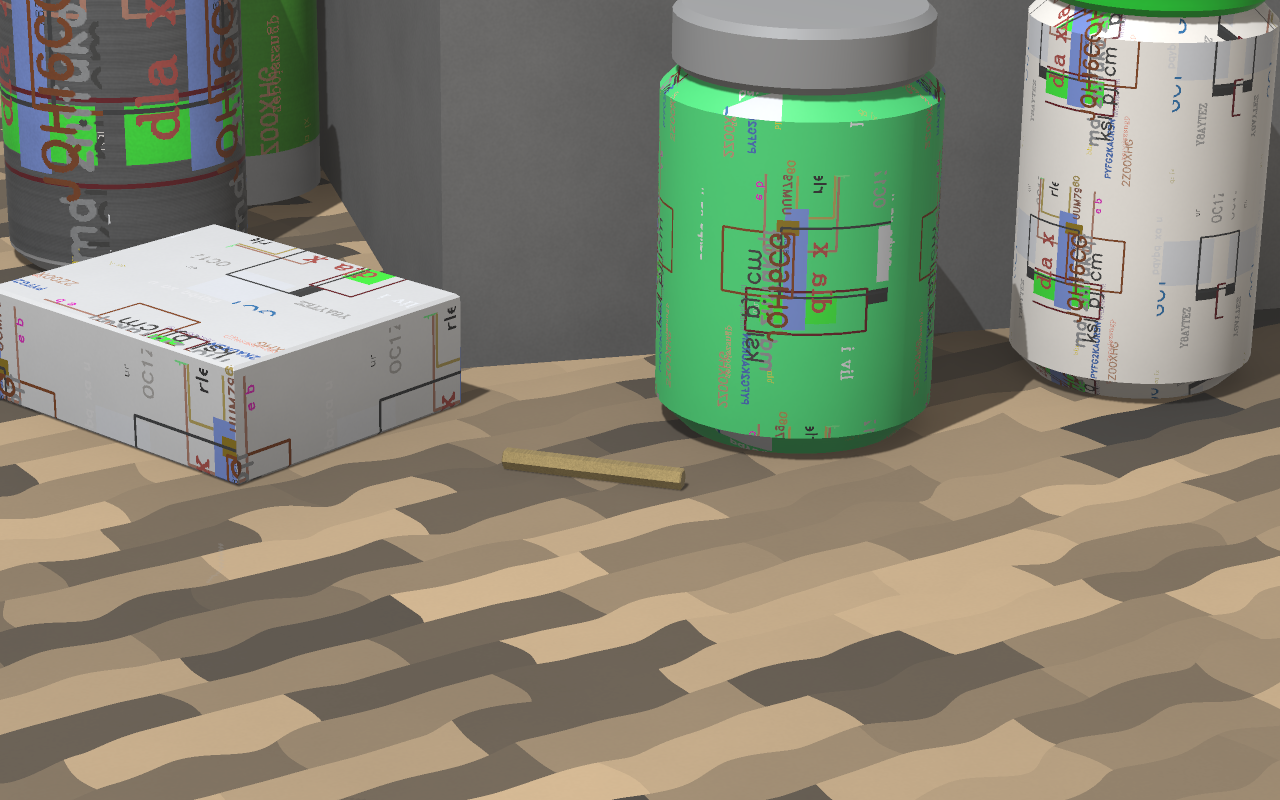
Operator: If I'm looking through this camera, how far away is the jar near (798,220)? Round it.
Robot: approx. 0.66 meters
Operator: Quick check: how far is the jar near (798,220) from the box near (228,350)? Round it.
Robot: approx. 0.13 meters
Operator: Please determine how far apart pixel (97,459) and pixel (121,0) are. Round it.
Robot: approx. 0.15 meters
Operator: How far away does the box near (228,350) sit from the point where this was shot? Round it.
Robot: approx. 0.66 meters
